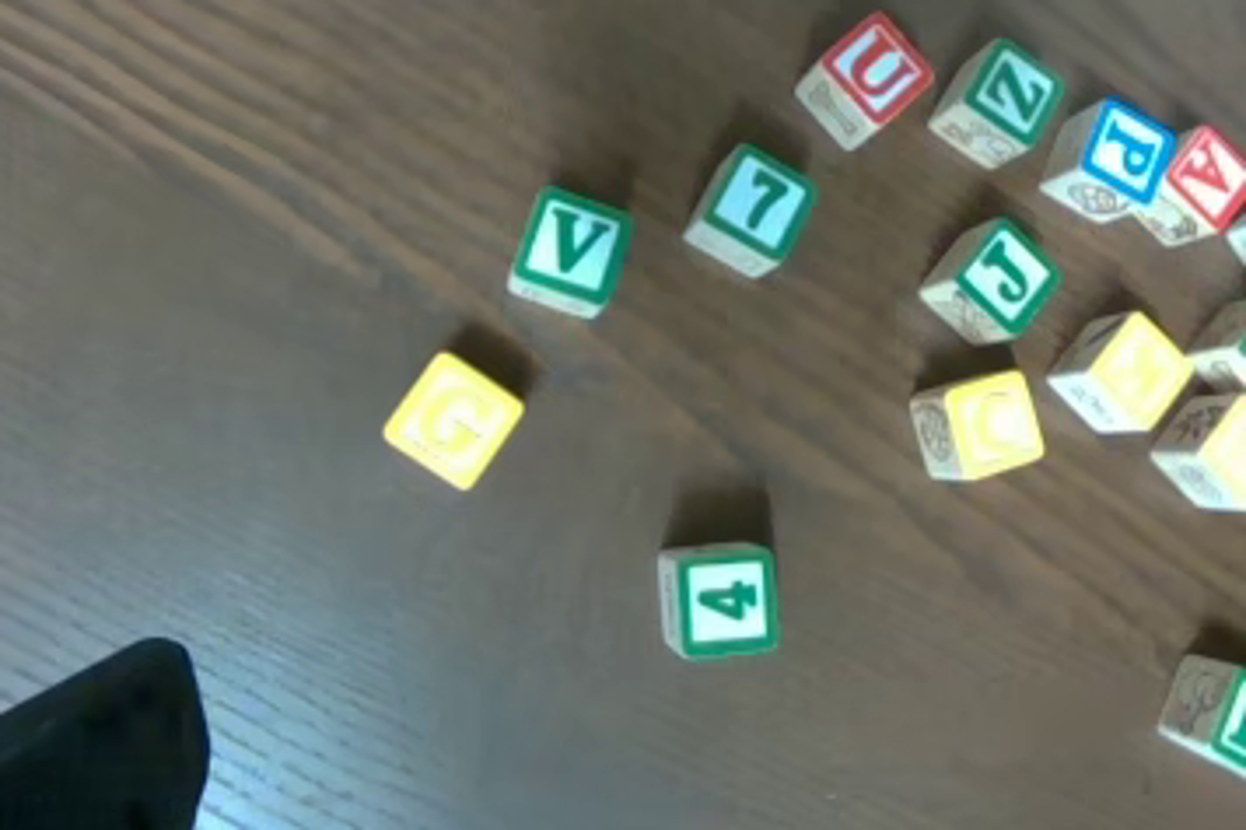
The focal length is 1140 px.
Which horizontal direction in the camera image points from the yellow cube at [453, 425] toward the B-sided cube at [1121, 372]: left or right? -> right
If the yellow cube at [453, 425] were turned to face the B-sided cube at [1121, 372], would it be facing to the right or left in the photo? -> right
